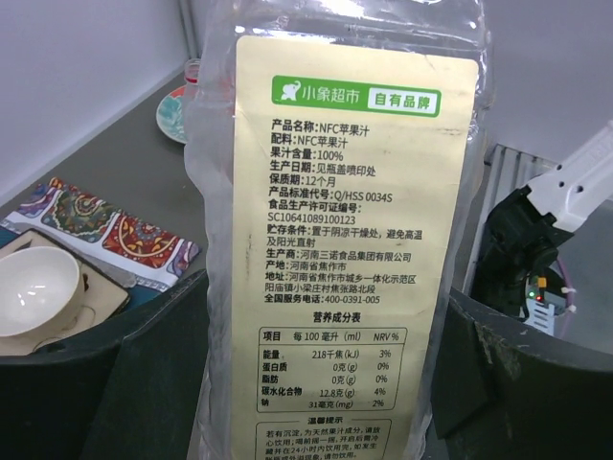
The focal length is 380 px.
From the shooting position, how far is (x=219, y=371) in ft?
0.315

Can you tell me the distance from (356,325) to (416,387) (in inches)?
1.05

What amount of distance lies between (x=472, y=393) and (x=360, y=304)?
3.6 centimetres

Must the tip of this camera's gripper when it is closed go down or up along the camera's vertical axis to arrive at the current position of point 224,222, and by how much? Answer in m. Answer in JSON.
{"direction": "up", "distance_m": 0.021}

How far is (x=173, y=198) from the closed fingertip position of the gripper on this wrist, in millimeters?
527

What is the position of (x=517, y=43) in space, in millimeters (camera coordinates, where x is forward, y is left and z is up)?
(616, -344, 312)

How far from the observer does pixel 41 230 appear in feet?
1.838

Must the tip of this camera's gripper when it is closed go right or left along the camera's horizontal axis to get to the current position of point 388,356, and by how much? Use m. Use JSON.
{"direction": "right", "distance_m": 0.019}

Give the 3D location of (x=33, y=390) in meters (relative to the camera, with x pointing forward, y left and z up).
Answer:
(0.055, 0.041, -0.024)

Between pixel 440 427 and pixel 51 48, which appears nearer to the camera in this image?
pixel 440 427

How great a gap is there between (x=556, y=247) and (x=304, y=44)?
0.470 meters

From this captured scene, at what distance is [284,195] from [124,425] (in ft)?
0.199

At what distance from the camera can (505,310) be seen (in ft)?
1.669

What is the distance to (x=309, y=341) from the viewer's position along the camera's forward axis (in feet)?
0.303

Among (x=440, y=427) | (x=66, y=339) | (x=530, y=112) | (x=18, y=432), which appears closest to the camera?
(x=18, y=432)

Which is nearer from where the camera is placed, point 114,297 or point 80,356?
point 80,356

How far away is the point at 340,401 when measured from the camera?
99mm

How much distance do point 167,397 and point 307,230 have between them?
63mm

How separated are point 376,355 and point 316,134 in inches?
2.24

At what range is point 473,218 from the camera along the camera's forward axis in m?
0.634

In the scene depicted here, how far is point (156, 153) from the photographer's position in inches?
26.85

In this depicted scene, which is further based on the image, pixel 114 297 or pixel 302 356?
pixel 114 297

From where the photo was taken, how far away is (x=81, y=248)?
0.547 metres

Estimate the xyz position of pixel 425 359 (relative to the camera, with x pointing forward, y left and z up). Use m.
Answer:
(0.100, -0.031, -0.035)

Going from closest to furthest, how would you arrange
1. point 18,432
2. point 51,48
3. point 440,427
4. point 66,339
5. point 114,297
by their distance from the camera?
1. point 18,432
2. point 66,339
3. point 440,427
4. point 114,297
5. point 51,48

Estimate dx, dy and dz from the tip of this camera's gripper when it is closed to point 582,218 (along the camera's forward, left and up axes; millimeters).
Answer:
(267, -304, 32)

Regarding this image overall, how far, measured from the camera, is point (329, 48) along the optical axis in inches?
2.89
